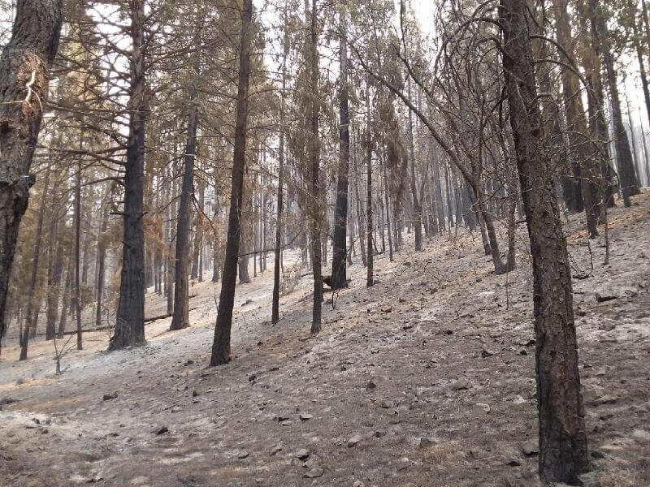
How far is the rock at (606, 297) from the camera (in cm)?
592.2
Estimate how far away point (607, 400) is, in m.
3.551
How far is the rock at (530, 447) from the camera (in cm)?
318.0
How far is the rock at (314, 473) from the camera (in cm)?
367.4
